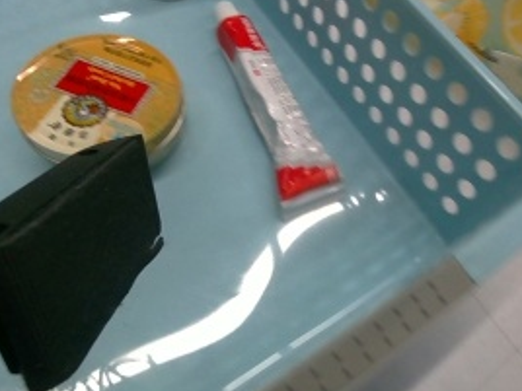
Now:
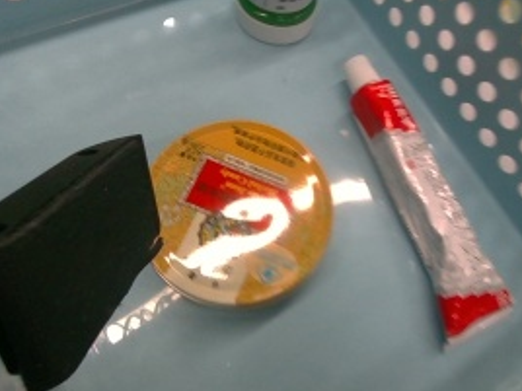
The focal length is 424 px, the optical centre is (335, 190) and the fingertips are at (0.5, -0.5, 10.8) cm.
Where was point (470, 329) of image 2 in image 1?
[301, 195]
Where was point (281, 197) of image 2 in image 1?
[137, 87]
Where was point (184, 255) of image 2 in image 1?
[47, 123]
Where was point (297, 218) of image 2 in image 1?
[148, 101]
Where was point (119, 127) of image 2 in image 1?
[19, 52]
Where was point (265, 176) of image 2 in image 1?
[126, 72]
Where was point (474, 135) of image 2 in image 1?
[319, 57]
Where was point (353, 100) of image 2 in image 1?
[218, 32]
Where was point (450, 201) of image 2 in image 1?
[289, 99]
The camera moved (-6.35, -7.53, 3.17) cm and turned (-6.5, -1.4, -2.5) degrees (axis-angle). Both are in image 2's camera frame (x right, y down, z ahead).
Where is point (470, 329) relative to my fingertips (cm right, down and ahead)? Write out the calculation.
Match in image 1: (301, 195)
Lens distortion: small
Without the rotation = (301, 195) rotated by (6.5, 1.4, 2.5) degrees = (312, 146)
Shift in y = 146 - 329 = -183 px
Pixels from centre = 146 - 190 = -44 px
Depth = (focal length × move down - pixels from centre × move ahead) / shift = (424 × (-7.53) - (-44) × 3.17) / (-183) = (-3192.72 - (-139.48)) / (-183) = -3053.24 / (-183) = 16.7 cm
Right of the camera = (x - centre x) × depth / focal length = (470 - 335) × 16.7 / 424 = 5.3 cm
Down from the camera = (y - centre y) × depth / focal length = (329 - 190) × 16.7 / 424 = 5.5 cm
Offset = (right, down, depth) - fingertips = (5.3, 5.5, 16.7) - (0.5, -0.5, 10.8) = (4.8, 6.0, 5.9) cm
Between the fingers? no
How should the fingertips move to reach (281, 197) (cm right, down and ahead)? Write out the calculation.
Match in image 1: (137, 87)
Lens distortion: small
Without the rotation = (137, 87) rotated by (6.5, 1.4, 2.5) degrees = (148, 27)
Shift in y = 27 - 197 = -170 px
Pixels from centre = 27 - 190 = -163 px
Depth = (focal length × move down - pixels from centre × move ahead) / shift = (424 × (-7.53) - (-163) × 3.17) / (-170) = (-3192.72 - (-516.71)) / (-170) = -2676.01 / (-170) = 15.7 cm
Right of the camera = (x - centre x) × depth / focal length = (281 - 335) × 15.7 / 424 = -2.0 cm
Down from the camera = (y - centre y) × depth / focal length = (197 - 190) × 15.7 / 424 = 0.3 cm
Offset = (right, down, depth) - fingertips = (-2.0, 0.3, 15.7) - (0.5, -0.5, 10.8) = (-2.5, 0.8, 4.9) cm
Between the fingers? no
